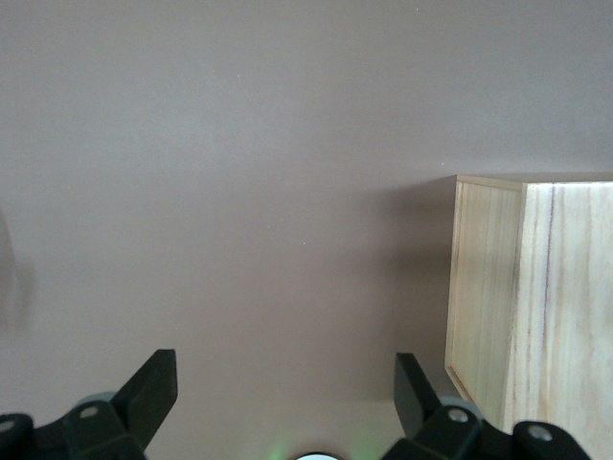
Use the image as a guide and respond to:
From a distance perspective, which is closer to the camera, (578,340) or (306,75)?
(578,340)

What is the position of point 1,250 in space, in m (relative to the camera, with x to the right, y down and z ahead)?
(-0.543, 0.029, 0.649)

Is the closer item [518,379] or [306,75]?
[518,379]

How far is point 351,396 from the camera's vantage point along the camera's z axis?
686mm

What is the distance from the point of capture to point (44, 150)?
0.613 meters

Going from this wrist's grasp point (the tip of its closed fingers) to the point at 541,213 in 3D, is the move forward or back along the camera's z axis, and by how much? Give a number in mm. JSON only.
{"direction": "forward", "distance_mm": 236}

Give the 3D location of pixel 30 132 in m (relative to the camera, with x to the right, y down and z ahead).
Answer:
(-0.462, -0.168, 0.608)

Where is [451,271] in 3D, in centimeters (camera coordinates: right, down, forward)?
(24.3, 6.4, 63.4)

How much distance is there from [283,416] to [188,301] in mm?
282

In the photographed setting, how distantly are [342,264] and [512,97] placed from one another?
379mm

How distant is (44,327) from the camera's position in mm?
677

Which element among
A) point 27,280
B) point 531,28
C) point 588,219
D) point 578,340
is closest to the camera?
point 588,219

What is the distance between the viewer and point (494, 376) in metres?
0.475

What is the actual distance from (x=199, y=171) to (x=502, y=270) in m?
0.472

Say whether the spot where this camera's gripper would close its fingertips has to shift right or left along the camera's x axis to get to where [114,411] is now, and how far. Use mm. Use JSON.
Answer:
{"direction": "left", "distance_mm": 50}

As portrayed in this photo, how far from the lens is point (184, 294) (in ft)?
2.154

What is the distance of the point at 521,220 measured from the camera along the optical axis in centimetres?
40.9

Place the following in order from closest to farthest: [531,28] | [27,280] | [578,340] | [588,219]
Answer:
[588,219] → [578,340] → [531,28] → [27,280]

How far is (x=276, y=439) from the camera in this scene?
0.708 meters

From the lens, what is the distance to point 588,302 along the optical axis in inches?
16.42

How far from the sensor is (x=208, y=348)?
0.675 meters

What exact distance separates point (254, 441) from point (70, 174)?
58.7 centimetres

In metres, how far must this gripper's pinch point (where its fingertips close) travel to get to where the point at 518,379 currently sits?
0.391

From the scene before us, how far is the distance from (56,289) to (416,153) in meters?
0.670

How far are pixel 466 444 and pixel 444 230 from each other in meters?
0.563

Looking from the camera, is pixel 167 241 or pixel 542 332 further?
pixel 167 241

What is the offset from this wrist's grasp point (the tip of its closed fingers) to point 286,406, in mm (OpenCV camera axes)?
(-32, 262, 529)
